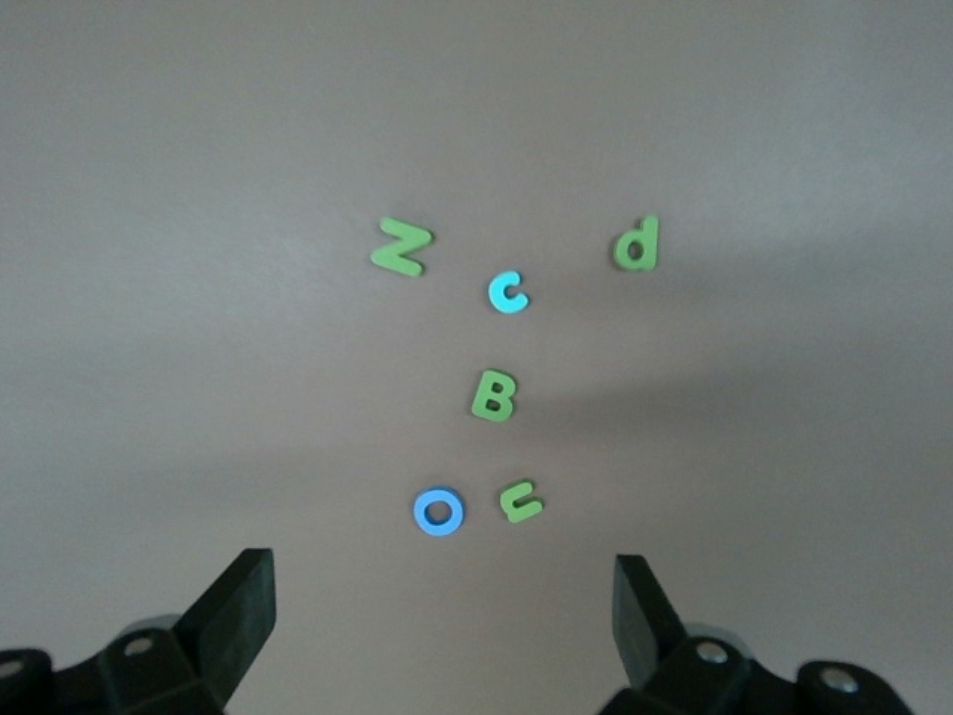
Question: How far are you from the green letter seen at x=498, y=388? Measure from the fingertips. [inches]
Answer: About 8.6 in.

